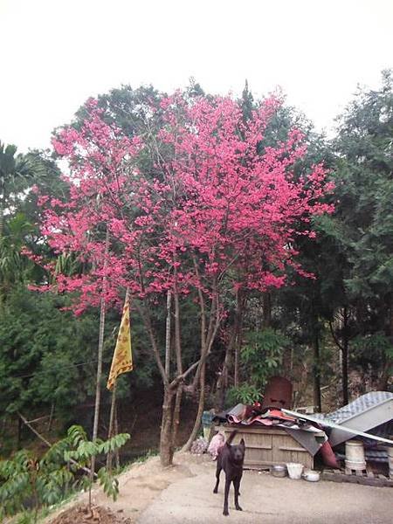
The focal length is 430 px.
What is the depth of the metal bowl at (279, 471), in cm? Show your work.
Edges: (270, 470), (287, 470)
True size ≈ 30.3 cm
Size in the image = 287 - 270 = 17 px
Depth = focal length × true size / size in the image = 430 × 30.3 / 17 = 766.4 cm
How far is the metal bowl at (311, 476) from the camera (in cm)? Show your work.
Edges: (302, 475), (320, 475)
True size ≈ 29.9 cm
Size in the image = 320 - 302 = 18 px
Depth = focal length × true size / size in the image = 430 × 29.9 / 18 = 714.3 cm
